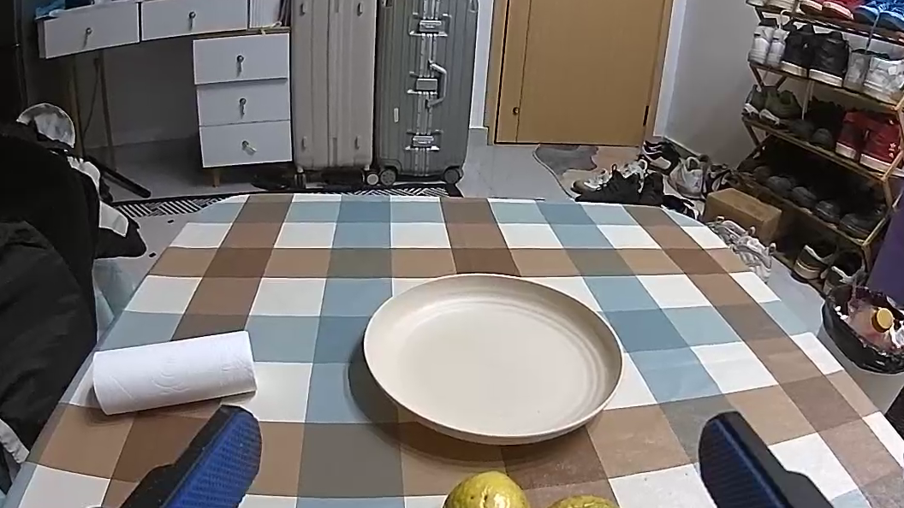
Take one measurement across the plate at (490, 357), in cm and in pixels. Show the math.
Physical size ~ 24.0 cm
Edges: (366, 359), (622, 359)
Apparent size = 622 - 366 = 256 px
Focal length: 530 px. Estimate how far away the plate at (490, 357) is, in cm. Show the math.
Distance = focal length * physical size / apparent size = 530 * 24.0 / 256 = 49.7 cm
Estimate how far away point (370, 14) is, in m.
1.873
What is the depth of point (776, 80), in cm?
210.9
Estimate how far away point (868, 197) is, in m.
1.686
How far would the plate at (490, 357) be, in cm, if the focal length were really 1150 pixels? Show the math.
Distance = focal length * physical size / apparent size = 1150 * 24.0 / 256 = 107.8 cm
